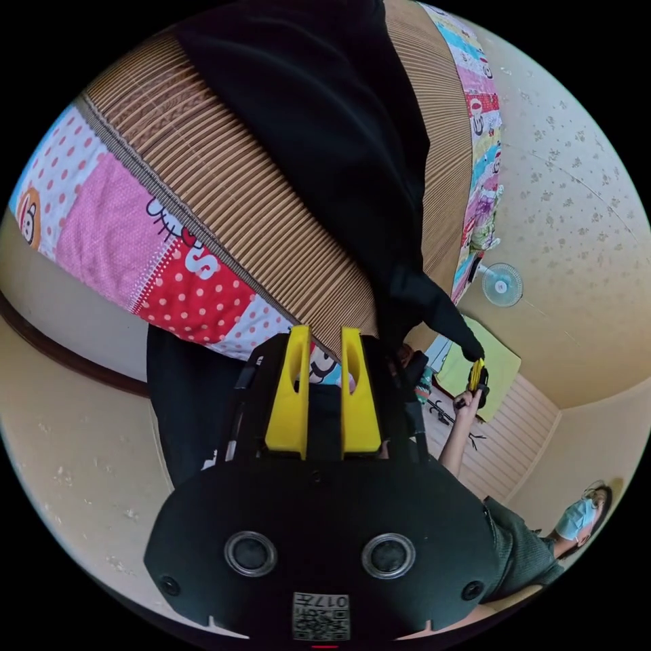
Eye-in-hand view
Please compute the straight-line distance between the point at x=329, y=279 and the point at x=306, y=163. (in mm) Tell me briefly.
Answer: distance from the point at x=329, y=279 to the point at x=306, y=163 is roughly 170 mm
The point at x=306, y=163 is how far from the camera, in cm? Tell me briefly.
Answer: From the viewpoint of this photo, the point at x=306, y=163 is 14 cm away.
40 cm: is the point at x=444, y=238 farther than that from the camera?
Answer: yes
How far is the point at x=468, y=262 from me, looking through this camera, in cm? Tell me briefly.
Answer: From the viewpoint of this photo, the point at x=468, y=262 is 100 cm away.
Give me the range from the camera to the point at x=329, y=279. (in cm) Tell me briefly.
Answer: Relative to the camera, the point at x=329, y=279 sits at a depth of 29 cm.
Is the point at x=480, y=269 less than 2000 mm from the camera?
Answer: yes
